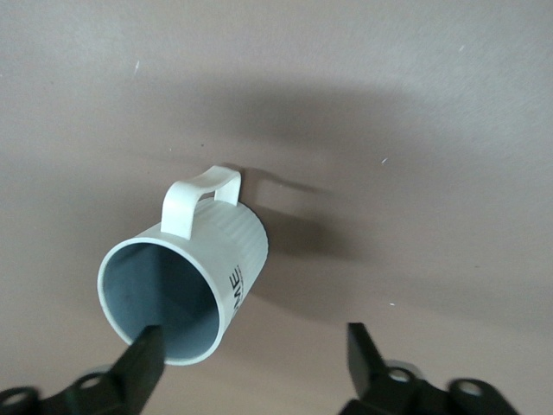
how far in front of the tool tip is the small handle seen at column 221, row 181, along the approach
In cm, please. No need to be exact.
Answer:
About 7 cm, forward only.
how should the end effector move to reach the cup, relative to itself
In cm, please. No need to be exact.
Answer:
Roughly 4 cm left, 4 cm up and 3 cm forward.
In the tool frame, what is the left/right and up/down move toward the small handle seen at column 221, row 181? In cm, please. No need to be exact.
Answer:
To center the small handle seen at column 221, row 181 on the tool axis, the gripper moves 3 cm left and 7 cm up.
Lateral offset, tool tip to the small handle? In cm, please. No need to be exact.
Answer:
Something like 3 cm left.
